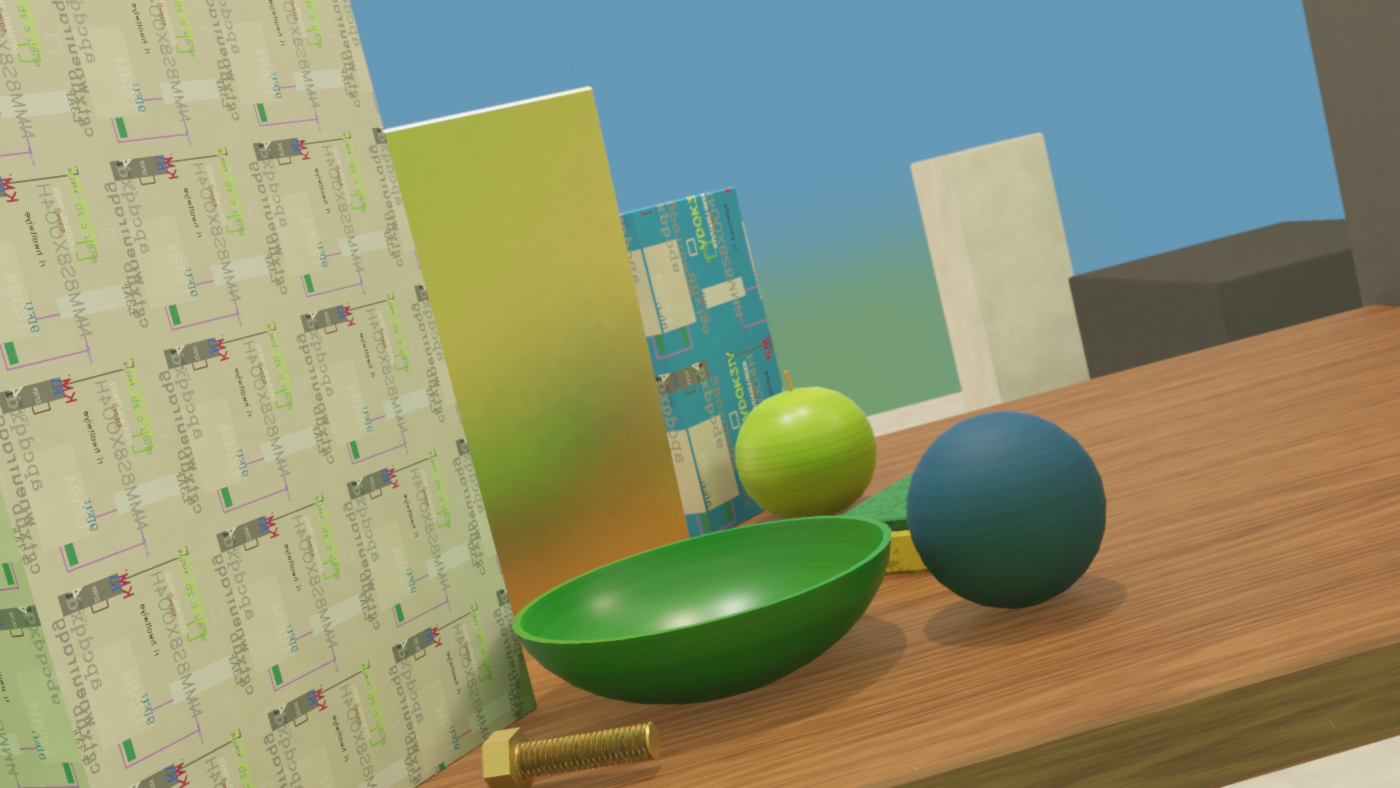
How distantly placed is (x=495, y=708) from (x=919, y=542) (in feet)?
0.54

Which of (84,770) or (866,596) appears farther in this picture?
(866,596)

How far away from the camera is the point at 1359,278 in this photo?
1066mm

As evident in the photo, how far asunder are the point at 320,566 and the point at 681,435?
0.33m

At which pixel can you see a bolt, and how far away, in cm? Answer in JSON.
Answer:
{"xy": [563, 754], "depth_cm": 51.2}

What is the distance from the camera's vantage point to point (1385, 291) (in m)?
1.04

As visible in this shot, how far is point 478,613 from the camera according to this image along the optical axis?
1.936 ft

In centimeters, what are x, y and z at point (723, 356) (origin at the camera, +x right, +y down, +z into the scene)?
(1.3, -2.0, 86.6)

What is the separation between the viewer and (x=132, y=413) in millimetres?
477

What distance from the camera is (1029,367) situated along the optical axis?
9.497 ft

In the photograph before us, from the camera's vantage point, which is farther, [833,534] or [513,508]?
[513,508]

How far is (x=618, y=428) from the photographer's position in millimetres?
732

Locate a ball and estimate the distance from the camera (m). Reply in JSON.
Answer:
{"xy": [1006, 509], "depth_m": 0.551}

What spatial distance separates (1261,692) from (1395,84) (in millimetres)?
624

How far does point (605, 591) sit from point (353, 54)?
0.23 metres

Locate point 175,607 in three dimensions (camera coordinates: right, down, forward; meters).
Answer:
(-0.155, 0.063, 0.480)

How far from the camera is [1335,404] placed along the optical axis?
2.596 ft

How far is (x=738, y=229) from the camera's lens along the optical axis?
0.89m

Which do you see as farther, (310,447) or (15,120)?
(310,447)
